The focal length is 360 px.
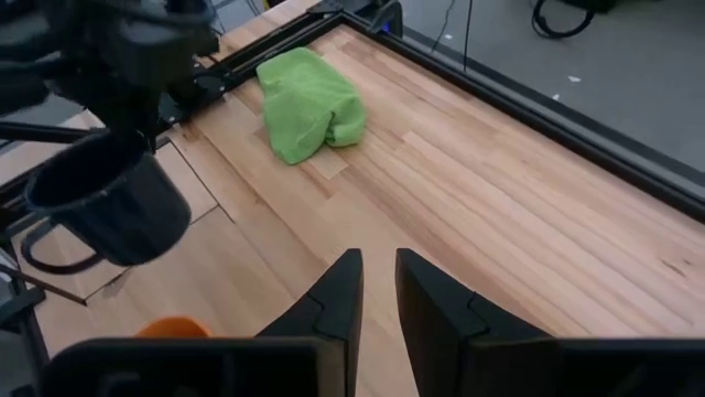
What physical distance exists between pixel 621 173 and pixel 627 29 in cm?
221.0

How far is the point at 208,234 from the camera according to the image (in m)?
0.47

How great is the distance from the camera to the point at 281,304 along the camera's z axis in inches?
15.94

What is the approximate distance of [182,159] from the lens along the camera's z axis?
0.61 metres

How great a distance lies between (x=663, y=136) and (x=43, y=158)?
7.319ft

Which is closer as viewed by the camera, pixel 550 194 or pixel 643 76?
pixel 550 194

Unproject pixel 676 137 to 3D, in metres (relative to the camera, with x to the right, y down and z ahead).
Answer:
(1.484, -0.291, 1.613)

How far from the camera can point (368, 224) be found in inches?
19.76

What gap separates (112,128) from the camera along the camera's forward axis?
30.1cm

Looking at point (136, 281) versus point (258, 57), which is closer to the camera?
point (136, 281)

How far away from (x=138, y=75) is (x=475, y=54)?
2189mm

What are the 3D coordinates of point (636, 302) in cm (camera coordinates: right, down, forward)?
(33.0, 11.7, 41.0)

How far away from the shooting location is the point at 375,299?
441 mm

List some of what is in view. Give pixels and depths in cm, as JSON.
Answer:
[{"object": "green cloth", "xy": [308, 105], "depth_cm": 59.1}]

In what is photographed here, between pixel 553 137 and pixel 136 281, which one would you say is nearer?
pixel 136 281

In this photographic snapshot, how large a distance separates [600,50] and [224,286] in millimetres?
2404

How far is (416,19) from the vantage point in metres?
2.37

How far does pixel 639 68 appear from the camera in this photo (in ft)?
6.17
